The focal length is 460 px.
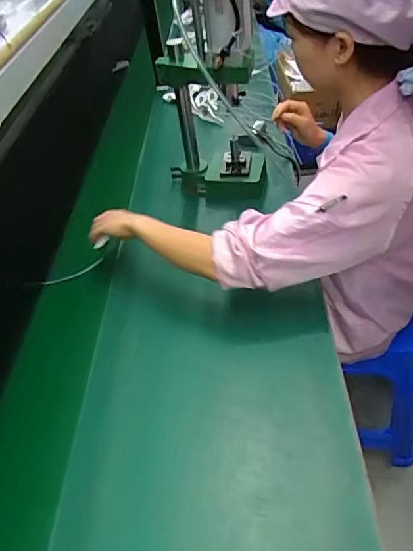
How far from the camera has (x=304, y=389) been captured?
68.6 cm

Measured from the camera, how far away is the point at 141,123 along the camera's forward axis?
62.04 inches

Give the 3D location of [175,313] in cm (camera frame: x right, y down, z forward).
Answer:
(-5.3, 6.5, 80.6)

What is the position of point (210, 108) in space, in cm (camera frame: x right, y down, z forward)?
(1.2, -47.8, 130.2)

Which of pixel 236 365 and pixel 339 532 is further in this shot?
pixel 236 365

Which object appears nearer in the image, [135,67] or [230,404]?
[230,404]

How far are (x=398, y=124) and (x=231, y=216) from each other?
421 mm

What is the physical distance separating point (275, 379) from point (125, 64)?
1345mm

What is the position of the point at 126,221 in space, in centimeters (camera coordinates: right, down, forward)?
(-14.2, -9.6, 82.5)

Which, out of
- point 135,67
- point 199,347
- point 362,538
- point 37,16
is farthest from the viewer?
point 135,67

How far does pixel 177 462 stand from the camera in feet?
2.02

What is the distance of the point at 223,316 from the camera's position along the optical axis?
2.632ft

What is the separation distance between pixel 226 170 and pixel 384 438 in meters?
0.82

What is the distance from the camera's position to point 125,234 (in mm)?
835

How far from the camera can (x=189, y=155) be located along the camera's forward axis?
41.40 inches

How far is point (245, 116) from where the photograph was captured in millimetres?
1284

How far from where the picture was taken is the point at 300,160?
3.731 ft

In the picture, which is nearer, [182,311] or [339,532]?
[339,532]

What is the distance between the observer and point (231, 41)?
802 mm

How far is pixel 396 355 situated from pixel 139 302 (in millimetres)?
601

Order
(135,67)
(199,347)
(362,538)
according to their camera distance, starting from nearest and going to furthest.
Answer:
(362,538) < (199,347) < (135,67)

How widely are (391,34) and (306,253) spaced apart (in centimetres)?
32.0

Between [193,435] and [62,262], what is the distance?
454 millimetres
